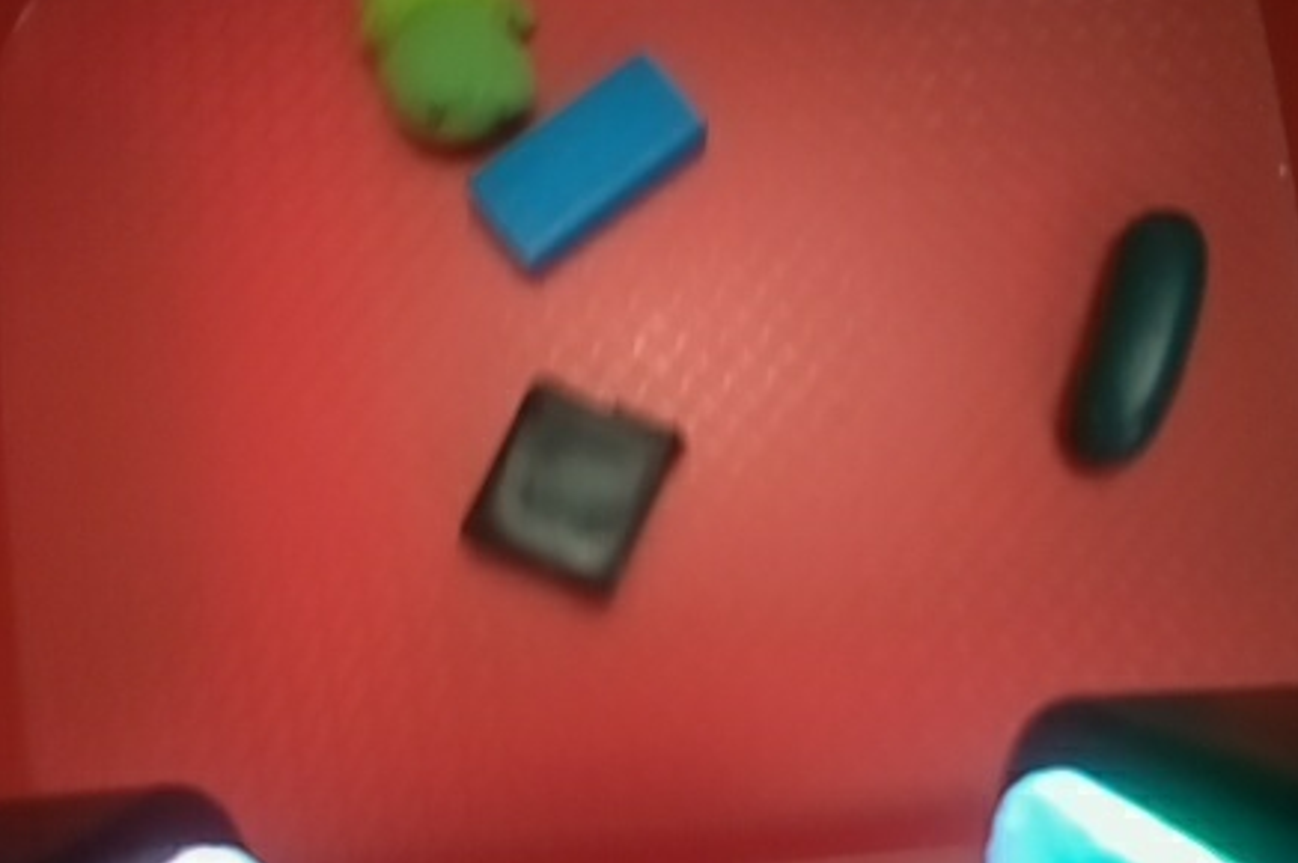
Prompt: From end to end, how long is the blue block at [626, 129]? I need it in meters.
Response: 0.061 meters.

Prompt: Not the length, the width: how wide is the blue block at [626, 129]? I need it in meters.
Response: 0.029 meters.

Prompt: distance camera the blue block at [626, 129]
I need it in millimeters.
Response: 255 millimeters.

